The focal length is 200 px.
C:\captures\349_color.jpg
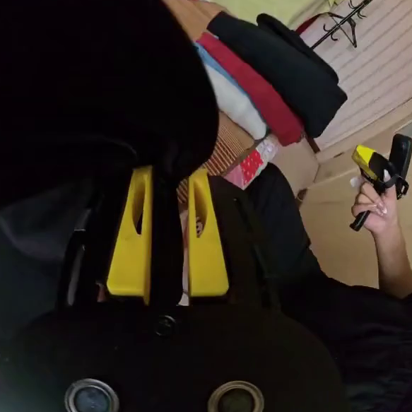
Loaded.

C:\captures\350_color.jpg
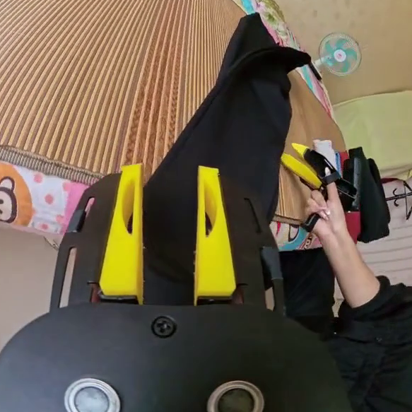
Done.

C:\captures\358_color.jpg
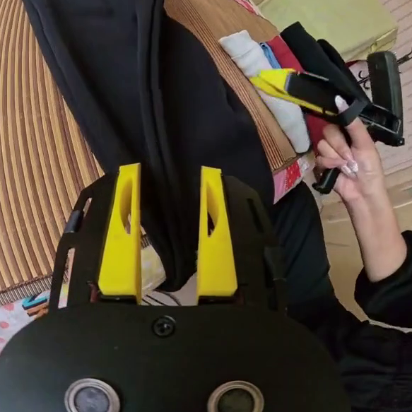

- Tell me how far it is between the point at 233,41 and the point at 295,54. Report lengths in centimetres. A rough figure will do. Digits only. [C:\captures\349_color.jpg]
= 16
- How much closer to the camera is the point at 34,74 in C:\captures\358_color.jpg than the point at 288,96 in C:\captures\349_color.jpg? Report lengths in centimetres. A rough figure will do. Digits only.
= 29
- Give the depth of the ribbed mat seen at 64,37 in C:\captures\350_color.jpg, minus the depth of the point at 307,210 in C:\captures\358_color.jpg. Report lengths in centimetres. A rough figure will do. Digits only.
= -33
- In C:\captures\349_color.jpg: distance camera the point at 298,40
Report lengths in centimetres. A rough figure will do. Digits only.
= 45
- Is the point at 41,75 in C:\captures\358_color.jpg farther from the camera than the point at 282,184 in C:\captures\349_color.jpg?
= no
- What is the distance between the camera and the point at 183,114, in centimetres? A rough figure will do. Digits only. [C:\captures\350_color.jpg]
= 31
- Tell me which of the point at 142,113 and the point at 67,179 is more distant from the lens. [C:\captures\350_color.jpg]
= point at 142,113
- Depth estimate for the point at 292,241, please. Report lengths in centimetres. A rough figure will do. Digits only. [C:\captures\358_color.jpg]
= 47
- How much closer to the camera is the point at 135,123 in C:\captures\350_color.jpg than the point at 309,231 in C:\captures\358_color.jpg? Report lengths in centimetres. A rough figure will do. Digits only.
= 23
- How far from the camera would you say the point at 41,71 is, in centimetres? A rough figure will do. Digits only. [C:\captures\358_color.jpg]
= 14
